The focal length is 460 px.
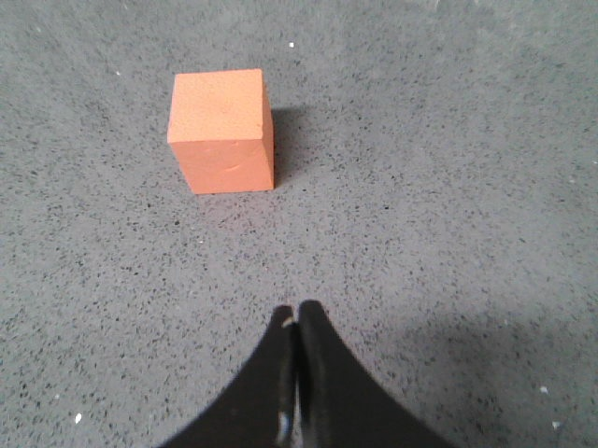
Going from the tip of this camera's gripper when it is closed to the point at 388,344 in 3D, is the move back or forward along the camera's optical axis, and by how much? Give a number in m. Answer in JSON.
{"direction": "forward", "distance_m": 0.160}

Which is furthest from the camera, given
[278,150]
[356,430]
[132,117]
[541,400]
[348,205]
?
[132,117]

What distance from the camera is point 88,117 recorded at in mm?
382

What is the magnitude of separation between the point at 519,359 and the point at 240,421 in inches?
9.84

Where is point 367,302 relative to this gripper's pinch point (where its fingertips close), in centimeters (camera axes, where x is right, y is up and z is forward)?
(4.2, -2.5, 17.3)

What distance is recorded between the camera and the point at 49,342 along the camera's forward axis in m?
0.291

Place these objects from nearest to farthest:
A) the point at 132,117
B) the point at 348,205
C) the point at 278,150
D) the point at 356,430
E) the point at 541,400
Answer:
the point at 356,430, the point at 541,400, the point at 348,205, the point at 278,150, the point at 132,117

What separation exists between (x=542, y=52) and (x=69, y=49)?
0.413m

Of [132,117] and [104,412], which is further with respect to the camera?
[132,117]

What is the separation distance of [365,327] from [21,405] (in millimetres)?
209

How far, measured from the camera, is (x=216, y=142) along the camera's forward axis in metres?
0.285

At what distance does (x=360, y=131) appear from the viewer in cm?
35.6

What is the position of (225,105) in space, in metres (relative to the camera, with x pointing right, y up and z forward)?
(-0.045, 0.069, 0.296)

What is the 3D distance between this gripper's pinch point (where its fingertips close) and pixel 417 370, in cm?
17.7

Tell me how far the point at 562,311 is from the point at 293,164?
0.200 m

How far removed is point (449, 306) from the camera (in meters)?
0.286

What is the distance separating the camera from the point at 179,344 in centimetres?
28.5

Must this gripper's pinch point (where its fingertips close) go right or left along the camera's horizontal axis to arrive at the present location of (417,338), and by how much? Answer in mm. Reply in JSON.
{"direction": "right", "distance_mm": 70}

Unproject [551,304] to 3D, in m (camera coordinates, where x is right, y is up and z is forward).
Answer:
(0.155, -0.056, 0.282)

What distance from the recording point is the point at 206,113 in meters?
0.294

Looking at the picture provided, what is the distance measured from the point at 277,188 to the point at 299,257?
0.191 feet

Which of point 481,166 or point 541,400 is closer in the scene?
point 541,400

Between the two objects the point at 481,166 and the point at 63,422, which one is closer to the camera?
the point at 63,422

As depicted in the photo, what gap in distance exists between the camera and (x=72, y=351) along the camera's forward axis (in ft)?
0.943

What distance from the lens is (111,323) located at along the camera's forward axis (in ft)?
0.966

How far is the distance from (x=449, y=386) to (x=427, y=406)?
17mm

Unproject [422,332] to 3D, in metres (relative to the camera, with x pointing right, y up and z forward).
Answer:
(0.077, -0.072, 0.279)
